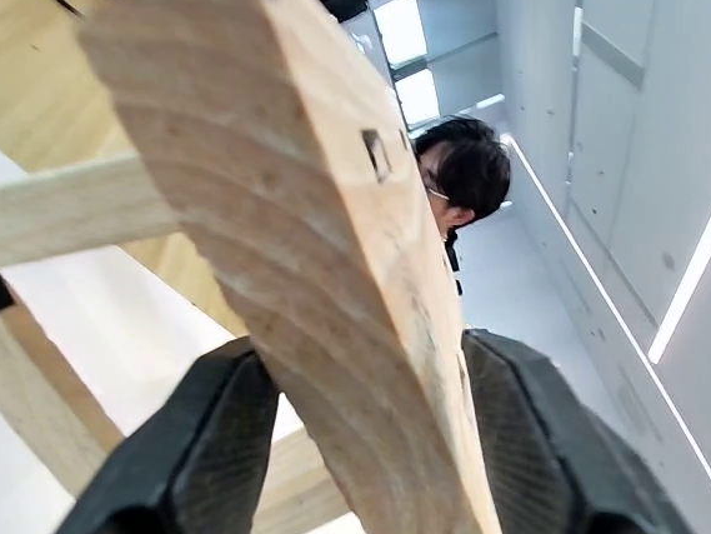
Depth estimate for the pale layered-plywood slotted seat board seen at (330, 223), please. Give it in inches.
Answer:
It's 2.6in away.
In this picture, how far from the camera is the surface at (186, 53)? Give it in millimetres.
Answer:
About 60mm.
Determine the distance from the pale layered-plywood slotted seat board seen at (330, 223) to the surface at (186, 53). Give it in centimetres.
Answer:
I'd say 3.2cm.
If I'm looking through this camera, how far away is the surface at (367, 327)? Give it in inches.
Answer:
2.7in from the camera.
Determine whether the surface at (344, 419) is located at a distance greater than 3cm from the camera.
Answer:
yes
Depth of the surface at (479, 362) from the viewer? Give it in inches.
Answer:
Looks like 3.3in.
